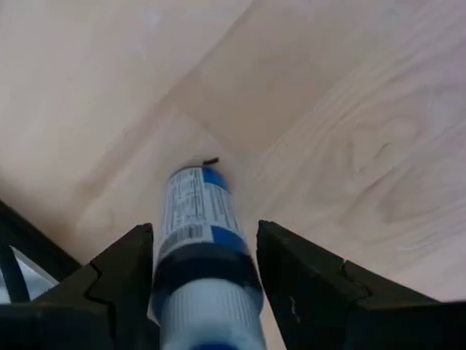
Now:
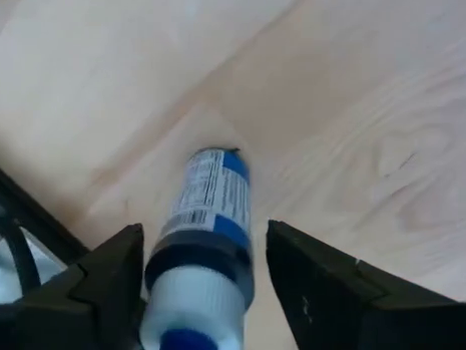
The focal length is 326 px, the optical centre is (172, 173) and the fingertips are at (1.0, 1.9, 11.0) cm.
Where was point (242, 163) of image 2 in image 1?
[220, 176]
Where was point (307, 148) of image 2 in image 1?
[281, 148]
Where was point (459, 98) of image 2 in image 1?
[421, 88]
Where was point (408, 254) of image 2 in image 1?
[391, 244]
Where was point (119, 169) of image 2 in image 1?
[101, 183]
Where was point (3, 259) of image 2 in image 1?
out of view
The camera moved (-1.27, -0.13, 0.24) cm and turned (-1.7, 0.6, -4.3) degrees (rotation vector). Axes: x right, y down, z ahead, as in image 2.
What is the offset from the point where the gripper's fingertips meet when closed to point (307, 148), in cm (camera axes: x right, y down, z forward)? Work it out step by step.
Same point in image 1: (281, 148)
Lens distortion: small
With the camera's turn undone = (281, 148) rotated by (1.7, -0.6, 4.3) degrees = (279, 146)
Parallax in x = 279 − 307 = -28 px
Pixels from centre = 279 − 172 = 107 px
Depth = (focal length × move right − pixels from centre × move ahead) / parallax = (326 × (-1.27) − 107 × 0.24) / (-28) = (-414.02 − 25.68) / (-28) = -439.7 / (-28) = 15.7 cm
Right of the camera = (x − centre x) × depth / focal length = (307 − 172) × 15.7 / 326 = 6.5 cm
Down from the camera = (y − centre y) × depth / focal length = (148 − 173) × 15.7 / 326 = -1.2 cm
From the fingertips = (right, down, depth) − fingertips = (6.5, -1.2, 15.7) − (1.0, 1.9, 11.0) = (5.5, -3.1, 4.7) cm
Would the fingertips close on that exact spot? no
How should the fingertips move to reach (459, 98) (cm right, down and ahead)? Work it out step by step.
Same point in image 1: (421, 88)
Lens distortion: small
With the camera's turn undone = (421, 88) rotated by (1.7, -0.6, 4.3) degrees = (423, 97)
Parallax in x = 423 − 459 = -36 px
Pixels from centre = 423 − 172 = 251 px
Depth = (focal length × move right − pixels from centre × move ahead) / parallax = (326 × (-1.27) − 251 × 0.24) / (-36) = (-414.02 − 60.24) / (-36) = -474.26 / (-36) = 13.2 cm
Right of the camera ≈ 11.8 cm
Down from the camera ≈ -3.1 cm
From the fingertips = (right, down, depth) − fingertips = (11.8, -3.1, 13.2) − (1.0, 1.9, 11.0) = (10.8, -5.0, 2.2) cm
Would the fingertips close on that exact spot? no
